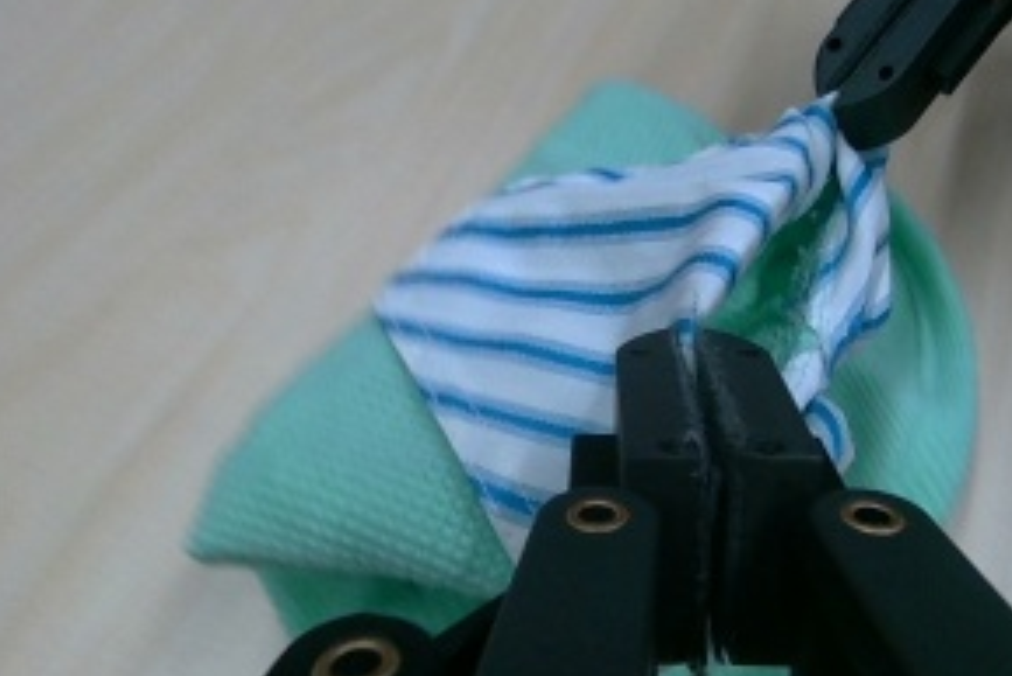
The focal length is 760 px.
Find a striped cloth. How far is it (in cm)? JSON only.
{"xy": [600, 253], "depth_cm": 15.5}
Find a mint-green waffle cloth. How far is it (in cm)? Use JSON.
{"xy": [344, 513], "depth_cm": 13.3}
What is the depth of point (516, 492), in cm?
12.9
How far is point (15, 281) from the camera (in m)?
0.202
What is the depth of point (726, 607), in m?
0.079
